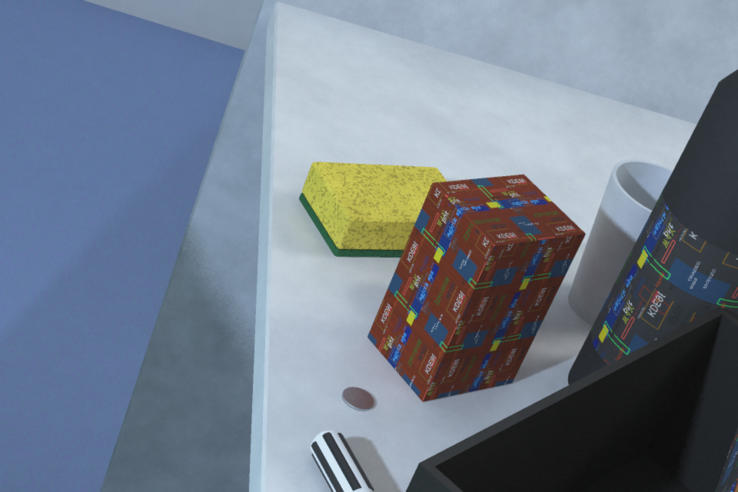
the coin at pixel (x=357, y=399) distance to camera: 98 centimeters
range to the box at pixel (x=473, y=284): 95 centimeters
the box at pixel (x=473, y=284) ↔ the coin at pixel (x=357, y=399) distance: 10 centimeters
the point at (x=629, y=444) distance from the sponge at pixel (x=366, y=205): 25 centimeters
